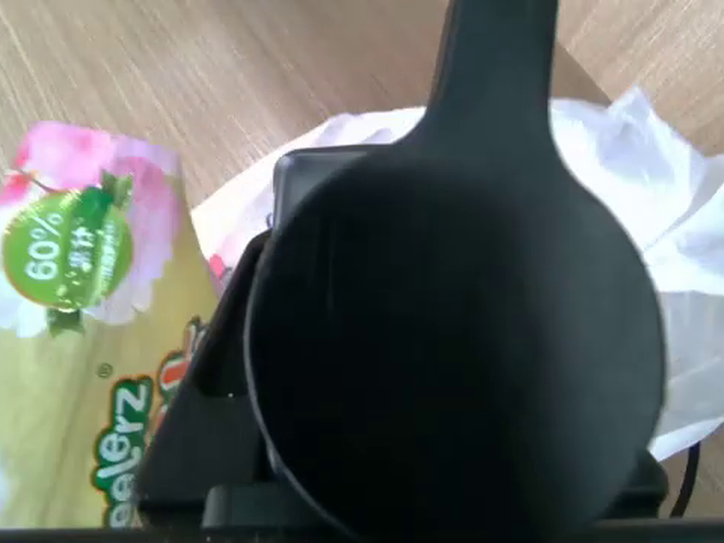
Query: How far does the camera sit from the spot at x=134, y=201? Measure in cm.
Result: I'd say 13.6 cm.
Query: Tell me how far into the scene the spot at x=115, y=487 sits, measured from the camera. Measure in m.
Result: 0.128 m from the camera.
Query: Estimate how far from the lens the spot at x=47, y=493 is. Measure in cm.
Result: I'd say 11.7 cm.
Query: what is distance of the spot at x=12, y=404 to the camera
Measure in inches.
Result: It's roughly 4.6 in from the lens.
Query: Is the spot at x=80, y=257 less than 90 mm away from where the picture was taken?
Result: no
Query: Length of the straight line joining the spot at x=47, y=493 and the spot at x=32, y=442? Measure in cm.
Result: roughly 1.4 cm
